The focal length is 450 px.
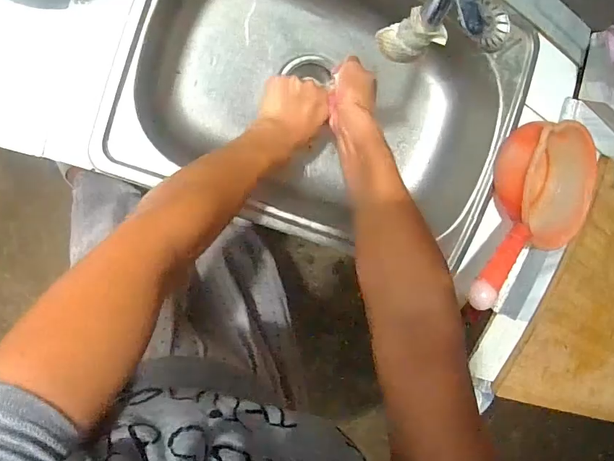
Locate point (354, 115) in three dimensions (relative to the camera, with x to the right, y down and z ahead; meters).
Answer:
(0.056, -0.123, 0.473)

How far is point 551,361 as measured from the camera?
0.721 metres

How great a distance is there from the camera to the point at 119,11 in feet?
1.438

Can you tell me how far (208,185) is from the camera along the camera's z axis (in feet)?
1.117

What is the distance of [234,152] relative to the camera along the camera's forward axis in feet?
1.264

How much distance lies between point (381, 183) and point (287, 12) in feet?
1.120

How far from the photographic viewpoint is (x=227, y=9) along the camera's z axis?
581 mm

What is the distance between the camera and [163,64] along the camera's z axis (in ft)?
1.897

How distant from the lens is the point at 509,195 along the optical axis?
56.9 centimetres

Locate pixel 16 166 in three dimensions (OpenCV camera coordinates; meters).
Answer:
(-0.860, -0.207, 1.128)

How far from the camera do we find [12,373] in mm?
168

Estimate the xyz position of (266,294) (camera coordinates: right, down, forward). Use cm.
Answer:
(-6.4, 10.3, 70.9)

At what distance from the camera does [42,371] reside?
0.586 ft
